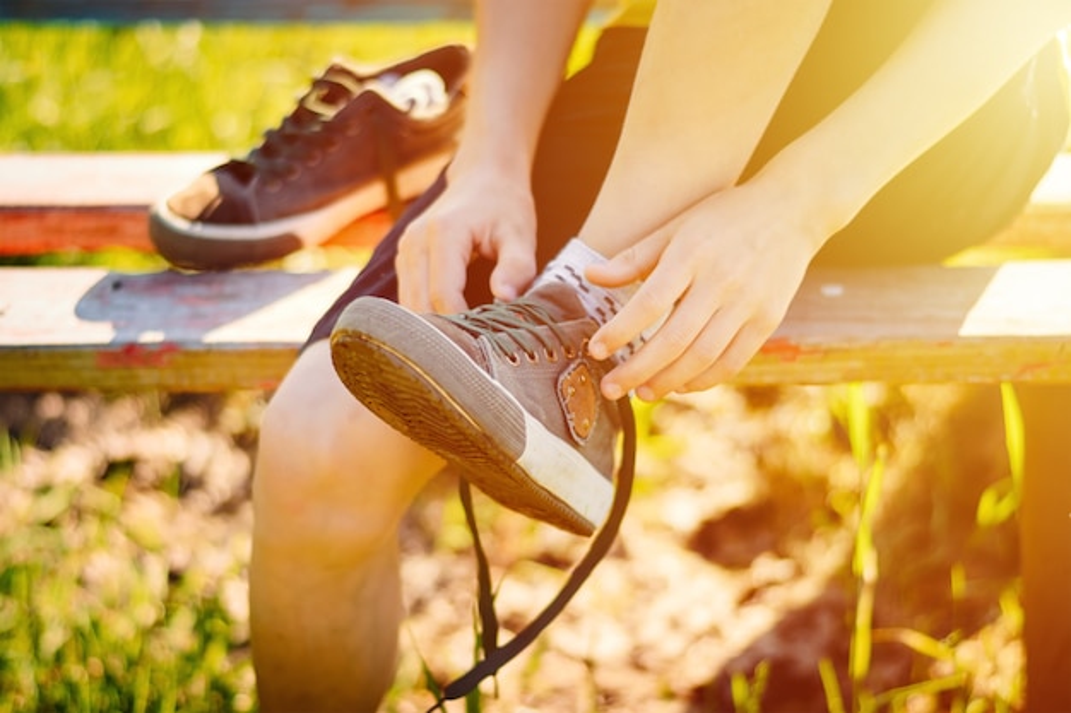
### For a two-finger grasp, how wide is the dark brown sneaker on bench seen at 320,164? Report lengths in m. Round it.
0.08

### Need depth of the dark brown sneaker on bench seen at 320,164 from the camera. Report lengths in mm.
1134

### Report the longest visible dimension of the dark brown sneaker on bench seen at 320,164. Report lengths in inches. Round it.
9

